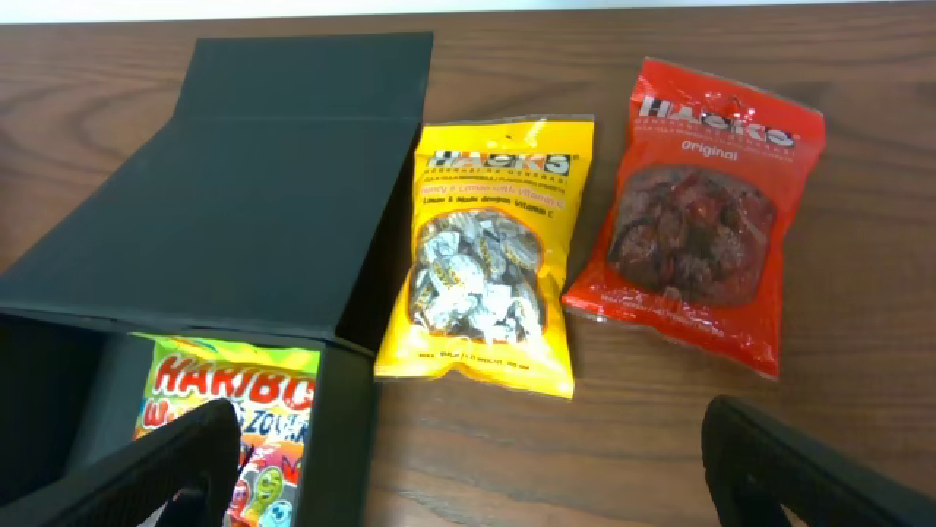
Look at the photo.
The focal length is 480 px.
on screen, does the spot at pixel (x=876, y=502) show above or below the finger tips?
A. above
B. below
B.
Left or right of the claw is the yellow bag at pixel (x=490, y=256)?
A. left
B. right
B.
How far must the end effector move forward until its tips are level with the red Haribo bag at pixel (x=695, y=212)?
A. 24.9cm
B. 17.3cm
B.
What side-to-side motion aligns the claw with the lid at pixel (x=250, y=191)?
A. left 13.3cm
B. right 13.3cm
A.
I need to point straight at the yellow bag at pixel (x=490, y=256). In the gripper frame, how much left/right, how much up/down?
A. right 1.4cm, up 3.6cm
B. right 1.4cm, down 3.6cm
B.
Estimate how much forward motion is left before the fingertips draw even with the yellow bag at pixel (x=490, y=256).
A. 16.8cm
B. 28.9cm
A.
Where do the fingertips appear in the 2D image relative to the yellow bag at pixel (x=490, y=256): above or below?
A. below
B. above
A.
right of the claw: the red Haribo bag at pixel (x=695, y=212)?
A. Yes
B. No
A.
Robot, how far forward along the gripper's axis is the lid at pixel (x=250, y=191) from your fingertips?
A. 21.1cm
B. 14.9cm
A.
